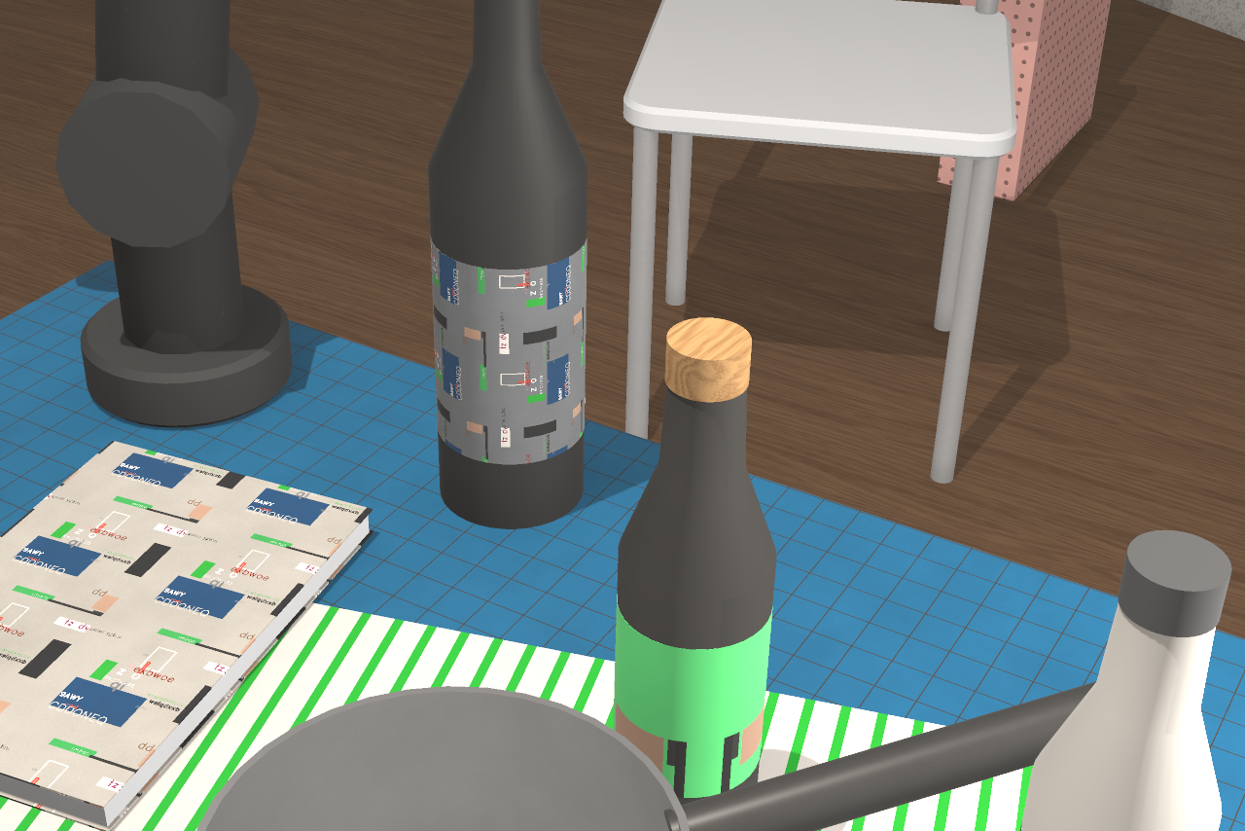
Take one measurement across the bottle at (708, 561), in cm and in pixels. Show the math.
Actual span ≈ 5.9 cm
Endpoints: (618, 554), (775, 567)
Span in the image = √((775 - 618)² + (567 - 554)²) = 158 px
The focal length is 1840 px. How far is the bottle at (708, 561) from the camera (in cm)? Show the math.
Distance = focal length · actual span / span in the image = 1840 · 5.9 / 158 = 68.7 cm
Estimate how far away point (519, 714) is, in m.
0.692
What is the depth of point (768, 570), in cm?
68.4
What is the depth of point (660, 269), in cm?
270.3
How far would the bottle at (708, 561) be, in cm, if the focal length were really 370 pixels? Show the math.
Distance = focal length · actual span / span in the image = 370 · 5.9 / 158 = 13.8 cm
